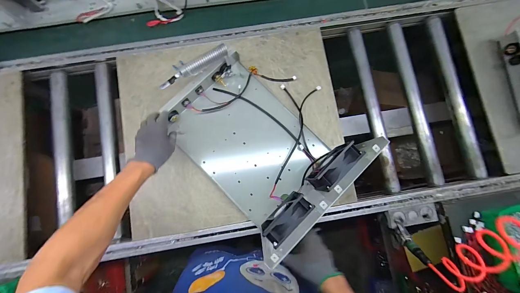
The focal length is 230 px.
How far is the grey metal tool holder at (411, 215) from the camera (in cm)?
72.7
